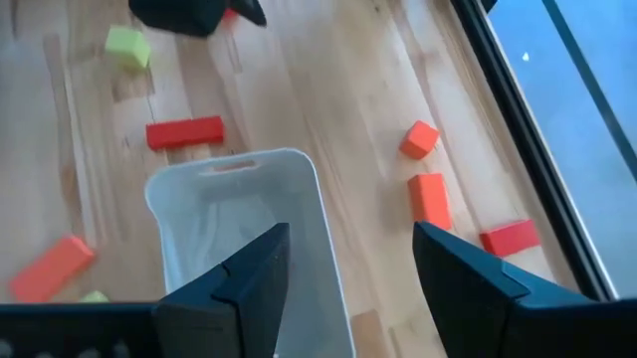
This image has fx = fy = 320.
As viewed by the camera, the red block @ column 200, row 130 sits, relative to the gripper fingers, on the left.
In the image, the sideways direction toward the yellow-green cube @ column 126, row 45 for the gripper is left.
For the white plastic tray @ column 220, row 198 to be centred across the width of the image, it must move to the right.
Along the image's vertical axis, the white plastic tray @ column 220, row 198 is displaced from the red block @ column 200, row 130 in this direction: down.
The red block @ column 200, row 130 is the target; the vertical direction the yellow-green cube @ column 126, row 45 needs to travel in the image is down.
